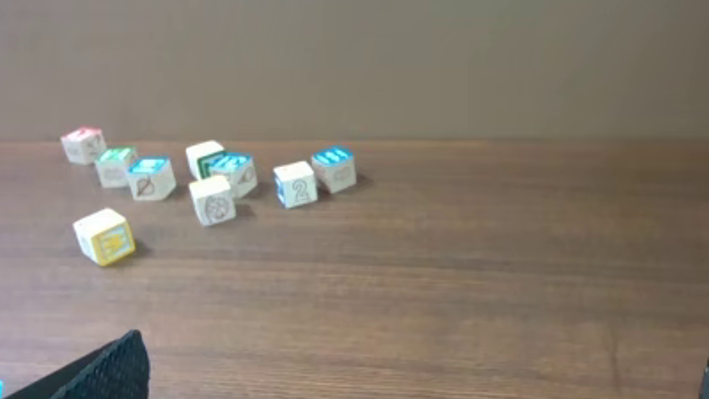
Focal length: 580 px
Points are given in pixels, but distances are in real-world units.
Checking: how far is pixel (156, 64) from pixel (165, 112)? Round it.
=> ~6 cm
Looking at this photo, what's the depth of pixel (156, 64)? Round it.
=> ~67 cm
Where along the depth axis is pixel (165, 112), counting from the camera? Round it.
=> ~70 cm
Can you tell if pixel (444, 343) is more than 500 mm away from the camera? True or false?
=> false
